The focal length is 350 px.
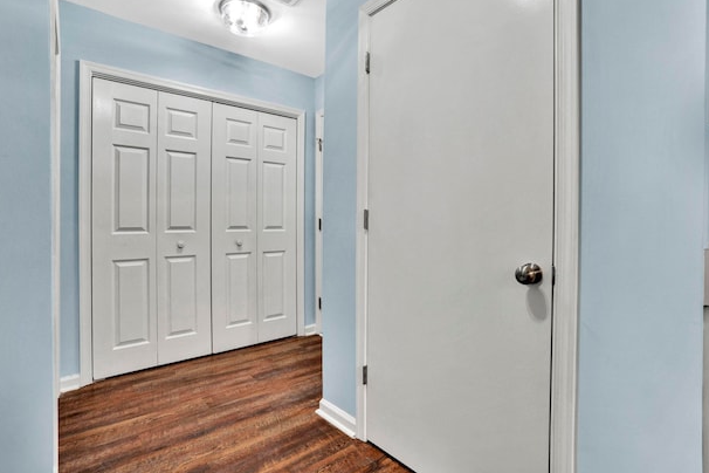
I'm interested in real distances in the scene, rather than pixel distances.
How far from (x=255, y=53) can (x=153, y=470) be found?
285cm

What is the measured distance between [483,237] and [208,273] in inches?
88.1

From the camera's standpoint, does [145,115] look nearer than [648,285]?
No

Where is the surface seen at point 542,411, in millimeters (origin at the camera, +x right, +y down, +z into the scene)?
(572, 533, 1090)

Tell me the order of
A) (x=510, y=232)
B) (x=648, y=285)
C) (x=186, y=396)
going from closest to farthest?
(x=648, y=285)
(x=510, y=232)
(x=186, y=396)

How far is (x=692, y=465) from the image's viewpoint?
85 centimetres

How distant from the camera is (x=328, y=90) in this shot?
192cm

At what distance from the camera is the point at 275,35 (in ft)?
8.57

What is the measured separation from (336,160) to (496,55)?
36.3 inches

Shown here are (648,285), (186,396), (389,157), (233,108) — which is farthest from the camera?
(233,108)

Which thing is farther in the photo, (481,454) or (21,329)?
(481,454)

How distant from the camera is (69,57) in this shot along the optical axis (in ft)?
7.22

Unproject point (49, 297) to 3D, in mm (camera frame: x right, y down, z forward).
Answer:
(-974, 196, 1109)

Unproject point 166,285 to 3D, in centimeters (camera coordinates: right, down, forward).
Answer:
(-139, 36, 259)

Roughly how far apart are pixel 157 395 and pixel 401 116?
7.05 ft

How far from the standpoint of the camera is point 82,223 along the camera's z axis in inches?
88.6

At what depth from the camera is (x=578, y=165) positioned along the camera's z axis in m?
1.02

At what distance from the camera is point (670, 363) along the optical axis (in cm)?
88

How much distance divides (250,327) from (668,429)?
2711 mm

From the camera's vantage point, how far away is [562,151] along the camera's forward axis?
1.04m

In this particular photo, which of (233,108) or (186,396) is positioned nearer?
(186,396)

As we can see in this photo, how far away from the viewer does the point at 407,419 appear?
4.93 ft

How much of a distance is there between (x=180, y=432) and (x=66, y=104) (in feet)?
6.91
